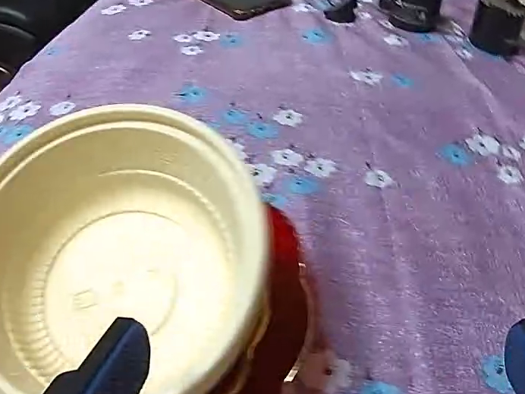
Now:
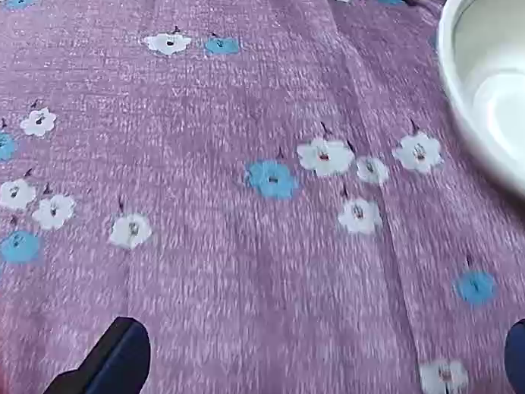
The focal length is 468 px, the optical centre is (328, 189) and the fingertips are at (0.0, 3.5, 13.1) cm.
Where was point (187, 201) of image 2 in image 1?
[409, 164]
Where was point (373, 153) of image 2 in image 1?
[509, 144]
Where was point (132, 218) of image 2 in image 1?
[377, 172]
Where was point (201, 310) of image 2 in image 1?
[434, 219]
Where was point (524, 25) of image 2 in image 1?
out of view
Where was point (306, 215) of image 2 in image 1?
[480, 174]
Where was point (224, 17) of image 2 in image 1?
[397, 64]
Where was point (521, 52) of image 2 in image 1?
out of view
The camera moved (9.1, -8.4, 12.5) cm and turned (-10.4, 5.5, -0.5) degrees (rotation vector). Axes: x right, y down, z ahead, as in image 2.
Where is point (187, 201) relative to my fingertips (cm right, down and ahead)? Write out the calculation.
Same point in image 1: (409, 164)
Lens distortion: small
Without the rotation = (409, 164) rotated by (10.4, -5.5, 0.5) degrees = (365, 78)
Shift in x = 365 − 187 = 178 px
Pixels from centre = 365 − 328 = 37 px
Depth = (focal length × move right − pixels from centre × move ahead) ÷ shift = (468 × 9.1 − 37 × 12.5) ÷ 178 = (4258.8 − 462.5) ÷ 178 = 3796.3 ÷ 178 = 21.3 cm
Right of the camera ≈ -6.7 cm
Down from the camera ≈ 0.5 cm
Offset = (right, down, depth) − fingertips = (-6.7, 0.5, 21.3) − (0.0, 3.5, 13.1) = (-6.7, -3.0, 8.2) cm
Between the fingers? no
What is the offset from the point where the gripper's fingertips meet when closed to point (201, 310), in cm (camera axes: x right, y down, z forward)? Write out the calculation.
Same point in image 1: (434, 219)
Lens distortion: small
Without the rotation = (434, 219) rotated by (10.4, -5.5, 0.5) degrees = (388, 135)
Shift in x = 388 − 201 = 187 px
Pixels from centre = 388 − 328 = 60 px
Depth = (focal length × move right − pixels from centre × move ahead) ÷ shift = (468 × 9.1 − 60 × 12.5) ÷ 187 = (4258.8 − 750) ÷ 187 = 3508.8 ÷ 187 = 18.8 cm
Right of the camera ≈ -5.4 cm
Down from the camera ≈ 5.1 cm
Offset = (right, down, depth) − fingertips = (-5.4, 5.1, 18.8) − (0.0, 3.5, 13.1) = (-5.4, 1.6, 5.7) cm
Between the fingers? no
